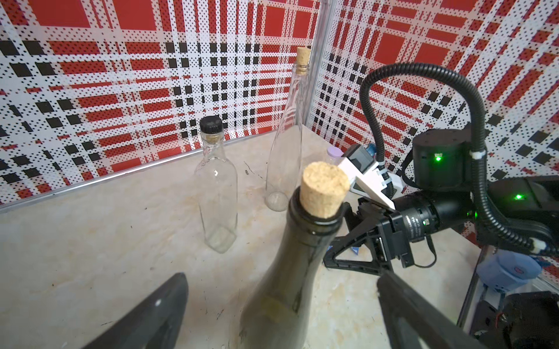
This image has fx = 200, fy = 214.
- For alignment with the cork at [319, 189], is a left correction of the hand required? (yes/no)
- No
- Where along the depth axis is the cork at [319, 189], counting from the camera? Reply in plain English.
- Close to 8.9 centimetres.
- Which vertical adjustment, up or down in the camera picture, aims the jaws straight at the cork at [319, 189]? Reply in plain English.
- I'd say up.
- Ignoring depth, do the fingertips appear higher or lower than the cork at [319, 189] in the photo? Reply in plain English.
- The fingertips are lower in the photo.
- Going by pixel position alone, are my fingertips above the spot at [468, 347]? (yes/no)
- Yes.
